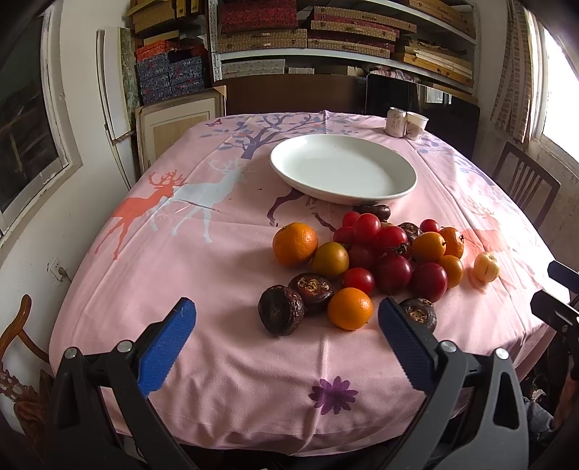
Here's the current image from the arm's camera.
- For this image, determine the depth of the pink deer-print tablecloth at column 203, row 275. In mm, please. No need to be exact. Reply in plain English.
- 223mm, roughly.
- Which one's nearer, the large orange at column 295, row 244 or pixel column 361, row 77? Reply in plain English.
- Looks like the large orange at column 295, row 244.
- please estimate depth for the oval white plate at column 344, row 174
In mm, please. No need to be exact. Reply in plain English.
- About 380mm.
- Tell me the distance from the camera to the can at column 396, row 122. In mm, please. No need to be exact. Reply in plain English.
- Approximately 558mm.
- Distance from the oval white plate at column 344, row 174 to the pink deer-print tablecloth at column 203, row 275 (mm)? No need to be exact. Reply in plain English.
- Estimated: 293mm.
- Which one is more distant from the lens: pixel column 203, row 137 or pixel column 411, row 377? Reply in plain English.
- Pixel column 203, row 137, by depth.
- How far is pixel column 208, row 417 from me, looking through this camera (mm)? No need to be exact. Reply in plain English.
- The camera is 117mm from pixel column 208, row 417.
